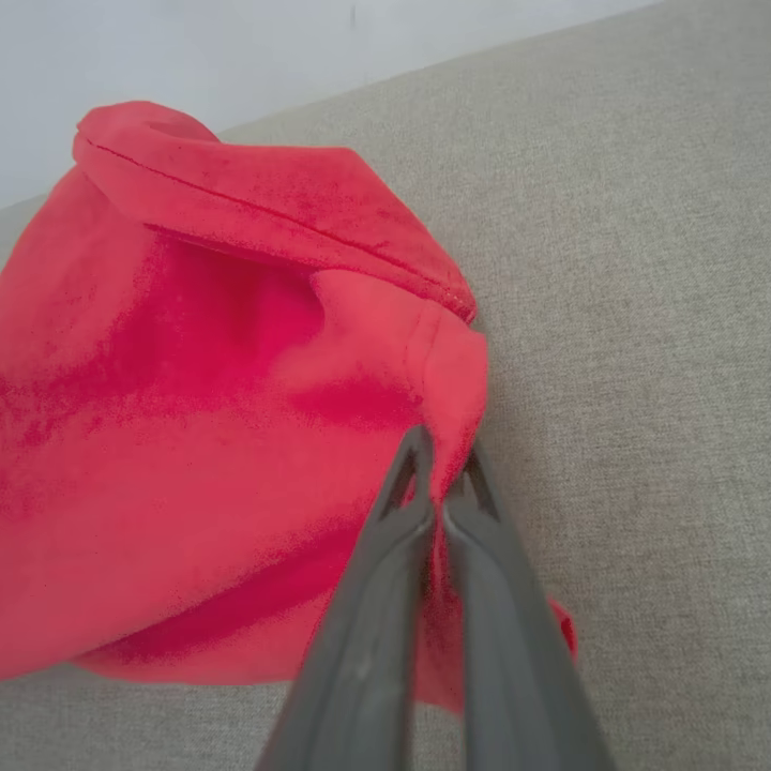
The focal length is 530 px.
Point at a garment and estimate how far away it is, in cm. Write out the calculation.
Location: (148, 429)
Endpoints: (125, 679), (136, 101)
Size in the image = sqrt((136 - 125)^2 + (679 - 101)^2) = 578 px
Real size: about 21.2 cm
Depth = focal length * real size / size in the image = 530 * 21.2 / 578 = 19.4 cm
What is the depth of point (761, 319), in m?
0.176
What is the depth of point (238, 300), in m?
0.207
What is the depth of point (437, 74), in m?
0.347
